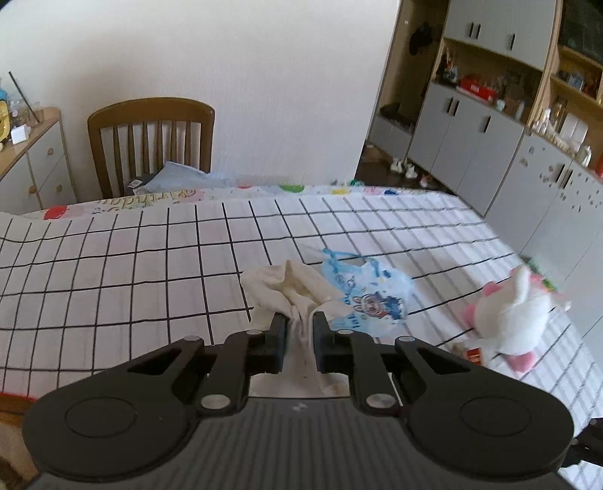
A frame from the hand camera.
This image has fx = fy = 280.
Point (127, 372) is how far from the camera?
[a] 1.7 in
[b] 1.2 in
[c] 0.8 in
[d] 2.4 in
d
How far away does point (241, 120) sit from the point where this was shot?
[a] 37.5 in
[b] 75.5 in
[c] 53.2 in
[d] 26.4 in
a
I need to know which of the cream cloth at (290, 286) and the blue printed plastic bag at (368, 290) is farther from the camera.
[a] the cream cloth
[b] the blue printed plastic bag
b
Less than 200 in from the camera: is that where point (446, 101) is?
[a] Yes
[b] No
a
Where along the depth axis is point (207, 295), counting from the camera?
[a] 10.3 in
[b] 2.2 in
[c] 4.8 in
a
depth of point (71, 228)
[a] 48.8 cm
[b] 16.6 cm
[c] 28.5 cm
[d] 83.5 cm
c
